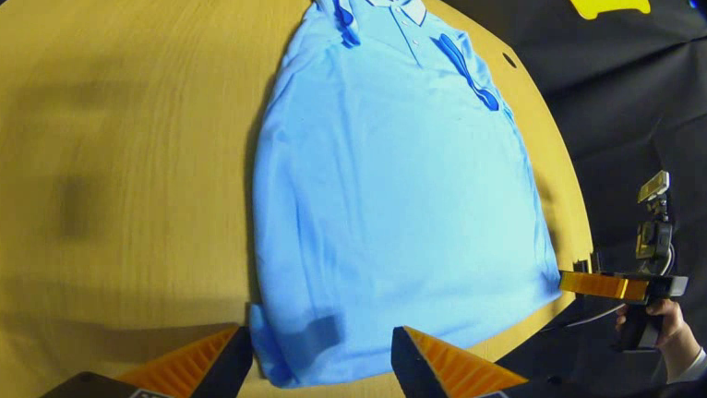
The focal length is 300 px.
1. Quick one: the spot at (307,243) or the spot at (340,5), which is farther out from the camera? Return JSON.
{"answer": "spot at (340,5)"}
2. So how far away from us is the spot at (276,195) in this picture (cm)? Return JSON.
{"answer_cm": 15.9}
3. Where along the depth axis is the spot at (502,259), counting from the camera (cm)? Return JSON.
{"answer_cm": 27.5}
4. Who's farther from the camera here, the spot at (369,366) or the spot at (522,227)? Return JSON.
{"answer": "spot at (522,227)"}
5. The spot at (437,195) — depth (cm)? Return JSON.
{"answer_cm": 24.2}
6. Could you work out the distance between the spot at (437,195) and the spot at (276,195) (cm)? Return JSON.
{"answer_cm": 13.9}
